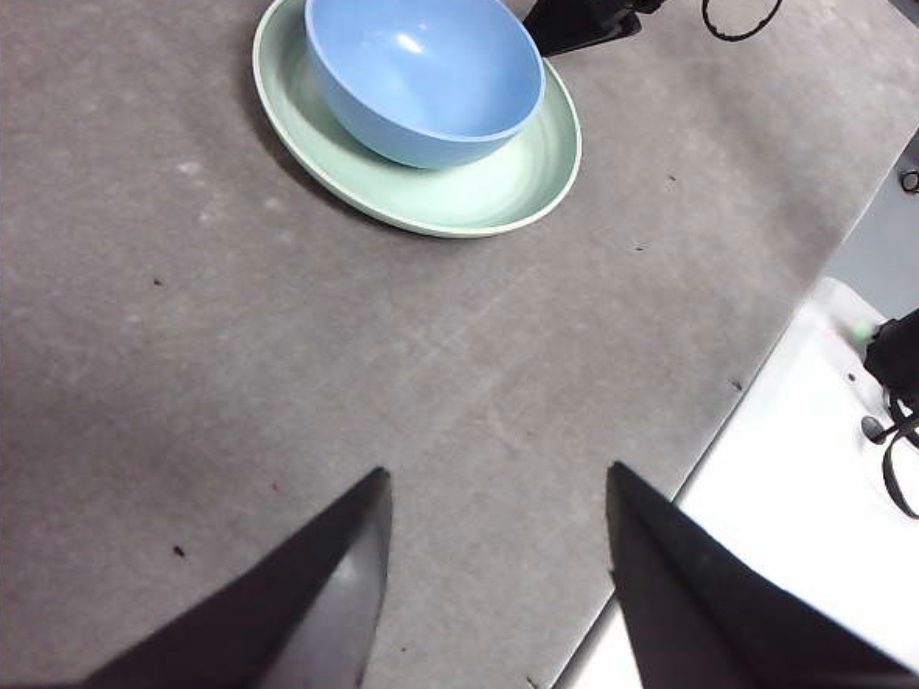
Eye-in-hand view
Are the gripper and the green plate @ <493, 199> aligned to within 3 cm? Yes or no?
Yes.
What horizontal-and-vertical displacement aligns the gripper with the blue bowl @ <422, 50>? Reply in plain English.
Needs 5 cm left and 7 cm up to point at the blue bowl @ <422, 50>.
